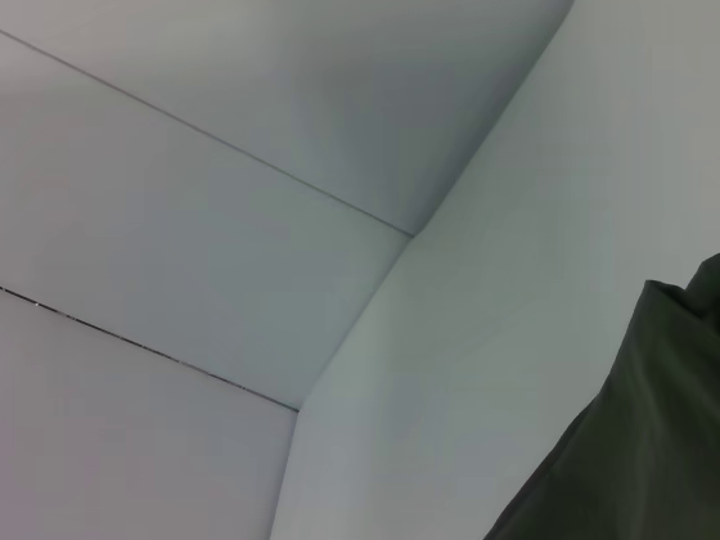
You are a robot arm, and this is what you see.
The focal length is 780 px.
Q: Compute the depth of the spot at column 19, row 63 in camera coordinates.
A: 94.7 centimetres
Q: Which is the closer of the two, the spot at column 174, row 7 or the spot at column 106, row 211?
A: The spot at column 174, row 7
Q: I'm wondering how far the spot at column 174, row 7 is from the spot at column 151, row 151.
A: 19.3 centimetres
Q: Find out if the spot at column 224, row 167 is farther than 200 centimetres from the camera
Yes or no?
A: No
Q: I wonder if the spot at column 151, row 151 is further away from the camera than the spot at column 188, row 440. Yes or no?
A: No
Q: What distance is the spot at column 133, row 360 from the camera at?
A: 119.8 centimetres
Q: How far apart are the spot at column 19, row 63 and the spot at column 106, row 211 in real space, point to point?
A: 21.6 centimetres
